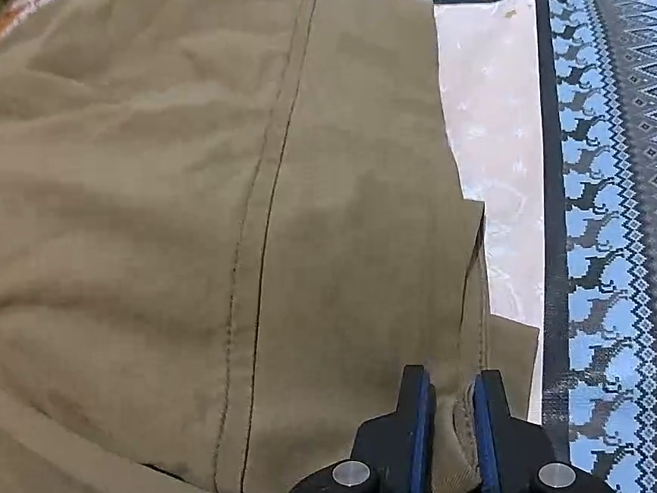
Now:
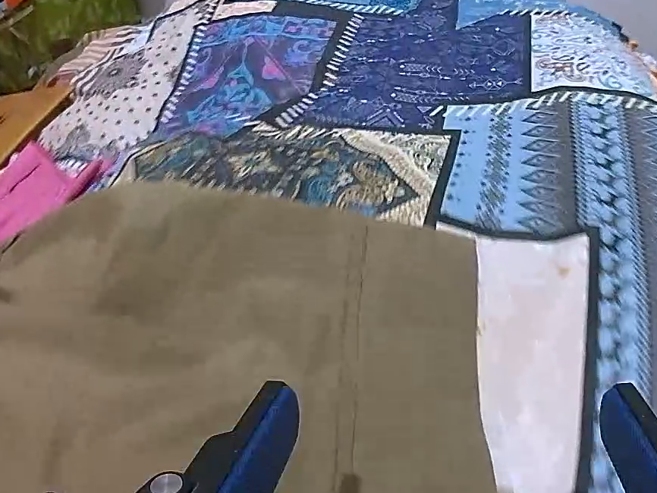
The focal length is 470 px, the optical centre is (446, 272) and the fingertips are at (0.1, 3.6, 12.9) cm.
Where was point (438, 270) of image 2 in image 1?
[382, 12]
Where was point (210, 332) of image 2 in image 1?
[154, 82]
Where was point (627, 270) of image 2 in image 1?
[580, 16]
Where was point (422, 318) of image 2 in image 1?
[368, 50]
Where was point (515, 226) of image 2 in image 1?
out of view
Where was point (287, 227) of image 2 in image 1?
out of view
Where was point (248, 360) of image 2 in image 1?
[191, 98]
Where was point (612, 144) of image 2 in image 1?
out of view
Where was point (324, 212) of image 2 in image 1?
out of view
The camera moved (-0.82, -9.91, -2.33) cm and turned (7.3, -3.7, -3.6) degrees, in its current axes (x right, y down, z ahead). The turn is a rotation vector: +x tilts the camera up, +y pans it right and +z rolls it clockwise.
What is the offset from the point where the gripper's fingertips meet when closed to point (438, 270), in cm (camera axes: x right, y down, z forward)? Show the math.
In image 1: (382, 12)
Lens distortion: too large to triangulate
Estimated depth ≈ 24.9 cm
Right of the camera = (x - centre x) * depth / focal length = (438 - 446) * 24.9 / 470 = -0.4 cm
Down from the camera = (y - centre y) * depth / focal length = (270 - 272) * 24.9 / 470 = -0.1 cm
Offset = (right, down, depth) - fingertips = (-0.4, -0.1, 24.9) - (0.1, 3.6, 12.9) = (-0.5, -3.7, 12.0) cm
Between the fingers? no
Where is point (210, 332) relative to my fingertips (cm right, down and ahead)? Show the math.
In image 1: (154, 82)
Lens distortion: too large to triangulate
Estimated depth ≈ 19.6 cm
Right of the camera ≈ -10.9 cm
Down from the camera ≈ 2.8 cm
Offset = (right, down, depth) - fingertips = (-10.9, 2.8, 19.6) - (0.1, 3.6, 12.9) = (-11.0, -0.8, 6.7) cm
Between the fingers? no
